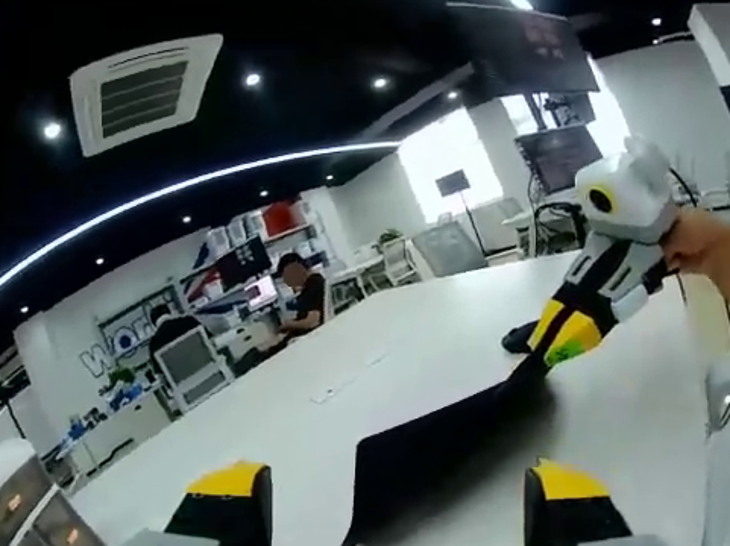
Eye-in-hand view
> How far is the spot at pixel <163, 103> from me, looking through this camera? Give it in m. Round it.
1.58 m.
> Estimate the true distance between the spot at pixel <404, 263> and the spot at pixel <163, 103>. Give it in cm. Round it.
327 cm.
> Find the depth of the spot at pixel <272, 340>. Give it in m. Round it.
2.45 m.
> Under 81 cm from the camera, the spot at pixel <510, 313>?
Yes.
